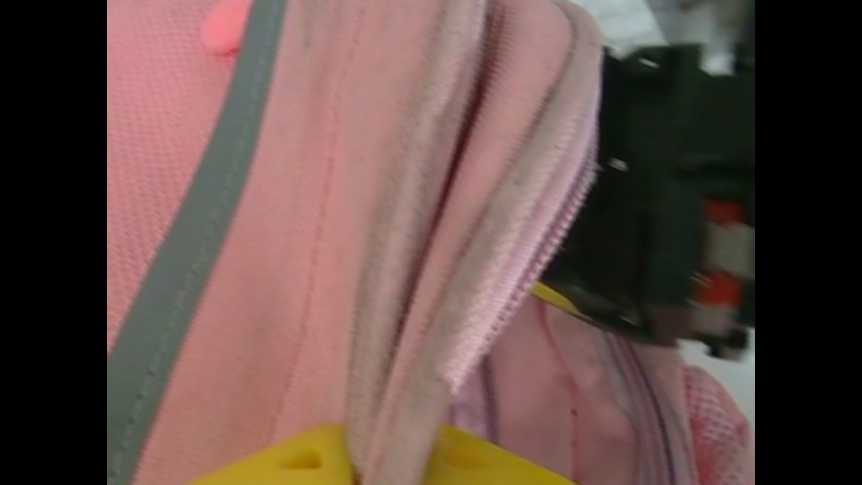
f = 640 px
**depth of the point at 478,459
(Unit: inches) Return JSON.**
{"answer_in": 3.2}

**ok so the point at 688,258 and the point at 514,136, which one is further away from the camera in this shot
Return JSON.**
{"answer": "point at 688,258"}

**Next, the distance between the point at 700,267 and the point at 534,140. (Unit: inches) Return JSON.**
{"answer_in": 2.4}

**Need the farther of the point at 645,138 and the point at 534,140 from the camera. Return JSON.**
{"answer": "point at 645,138"}

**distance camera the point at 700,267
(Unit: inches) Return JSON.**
{"answer_in": 4.9}

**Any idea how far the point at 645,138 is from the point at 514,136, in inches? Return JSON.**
{"answer_in": 3.0}

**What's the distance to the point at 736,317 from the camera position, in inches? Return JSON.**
{"answer_in": 5.2}

